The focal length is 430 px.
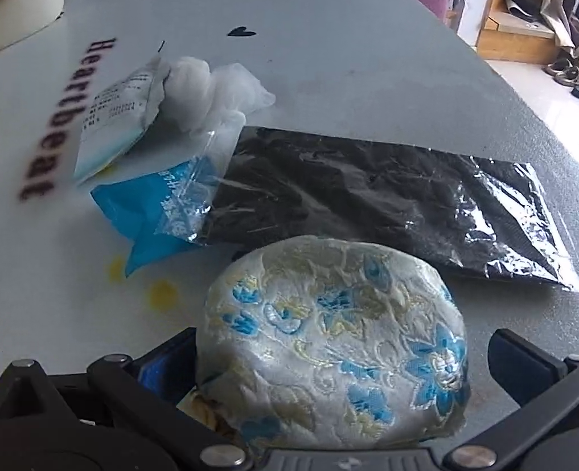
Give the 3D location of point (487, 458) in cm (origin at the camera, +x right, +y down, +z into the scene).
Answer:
(2.9, 3.4, 5.3)

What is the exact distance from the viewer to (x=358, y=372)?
0.376 ft

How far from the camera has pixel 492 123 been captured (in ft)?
0.863

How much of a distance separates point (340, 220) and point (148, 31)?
30.0 cm

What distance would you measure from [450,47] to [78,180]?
327mm

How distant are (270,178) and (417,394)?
0.126 metres

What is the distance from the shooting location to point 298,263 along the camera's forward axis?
138mm

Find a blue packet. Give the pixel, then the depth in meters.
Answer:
[150, 217], 0.181 meters

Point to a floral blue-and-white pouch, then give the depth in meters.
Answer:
[332,354], 0.117 meters

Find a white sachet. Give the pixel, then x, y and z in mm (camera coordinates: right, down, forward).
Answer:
(116, 120), at (-94, -60, 208)

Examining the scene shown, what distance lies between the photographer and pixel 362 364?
0.382ft

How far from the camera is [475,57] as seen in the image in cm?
33.5

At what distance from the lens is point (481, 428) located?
0.133 metres

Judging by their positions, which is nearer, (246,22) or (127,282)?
(127,282)

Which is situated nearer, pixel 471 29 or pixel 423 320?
pixel 423 320

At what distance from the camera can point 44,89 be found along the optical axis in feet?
0.965

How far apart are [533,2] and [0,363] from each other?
109.80 inches

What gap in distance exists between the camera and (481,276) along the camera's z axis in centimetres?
17.2

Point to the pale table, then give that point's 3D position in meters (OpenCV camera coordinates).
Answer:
[350, 46], at (0.048, -0.159, 0.332)

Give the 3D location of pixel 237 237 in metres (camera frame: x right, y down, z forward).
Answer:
(-0.021, 0.001, 0.175)

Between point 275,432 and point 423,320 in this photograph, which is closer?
point 275,432
